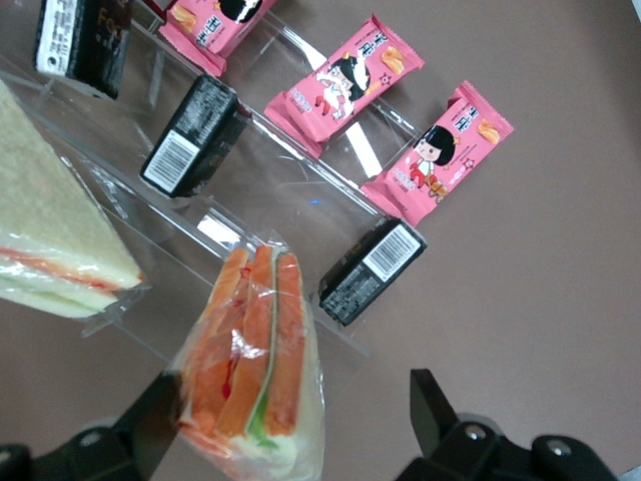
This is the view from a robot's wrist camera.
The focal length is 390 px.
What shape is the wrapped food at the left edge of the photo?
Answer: It is a triangular wedge.
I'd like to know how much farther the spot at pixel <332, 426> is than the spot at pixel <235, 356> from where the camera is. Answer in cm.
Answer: Just about 24.6cm.
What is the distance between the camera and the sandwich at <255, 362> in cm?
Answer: 15.1cm from the camera.
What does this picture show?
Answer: Wrapped sandwiches and small pink and black packaged snacks lie on and around clear plastic trays on a plain surface, with black gripper fingers at the bottom edge.
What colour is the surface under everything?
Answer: Greyish brown.
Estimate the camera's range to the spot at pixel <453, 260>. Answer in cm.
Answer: About 38.5cm.
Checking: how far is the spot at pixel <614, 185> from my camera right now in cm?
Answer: Approximately 38.3cm.
